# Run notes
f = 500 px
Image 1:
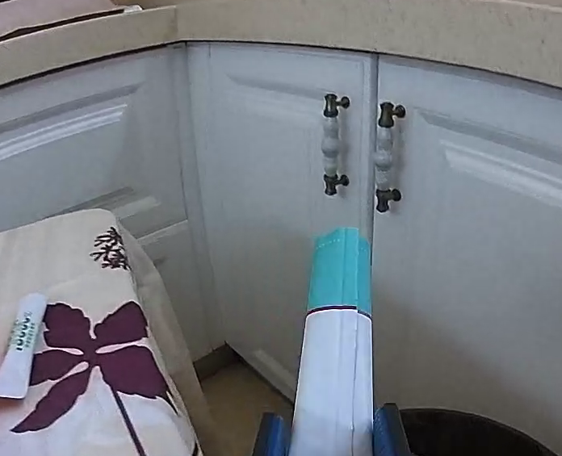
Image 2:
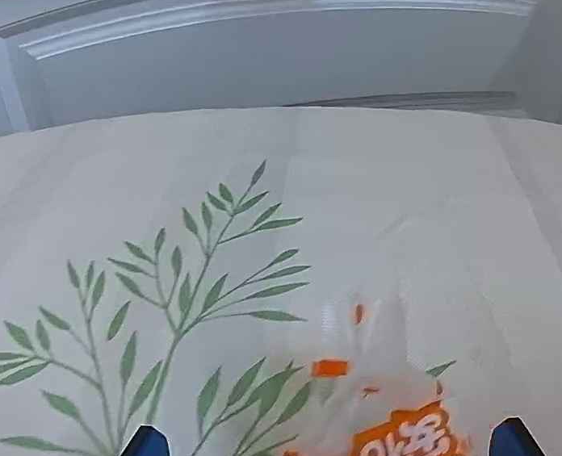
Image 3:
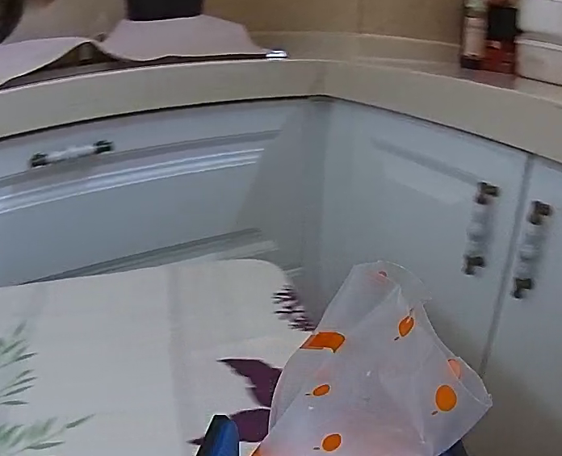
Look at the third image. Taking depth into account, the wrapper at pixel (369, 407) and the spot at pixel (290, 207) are 30.6 inches apart.
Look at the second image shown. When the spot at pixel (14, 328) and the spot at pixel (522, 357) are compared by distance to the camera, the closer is the spot at pixel (522, 357).
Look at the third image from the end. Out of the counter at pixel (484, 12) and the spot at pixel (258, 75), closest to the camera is the counter at pixel (484, 12).
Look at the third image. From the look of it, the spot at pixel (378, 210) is 30.1 inches from the camera.
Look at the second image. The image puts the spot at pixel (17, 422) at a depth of 5.7 inches.
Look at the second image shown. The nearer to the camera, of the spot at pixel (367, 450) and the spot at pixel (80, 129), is the spot at pixel (367, 450).
